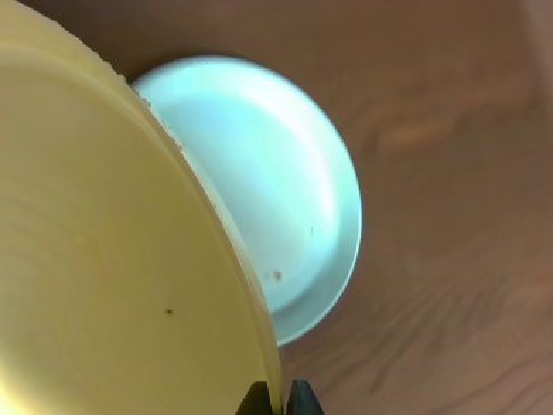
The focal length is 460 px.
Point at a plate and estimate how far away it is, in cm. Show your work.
Location: (255, 133)
Opposite edges: (206, 57), (340, 293)
Size in the image = sqrt((340 - 206)**2 + (293 - 57)**2) = 271 px
Real size ~ 18.1 cm
Depth = focal length * real size / size in the image = 460 * 18.1 / 271 = 30.7 cm
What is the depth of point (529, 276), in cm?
45.9
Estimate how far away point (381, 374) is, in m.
0.357
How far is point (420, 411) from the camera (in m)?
0.373
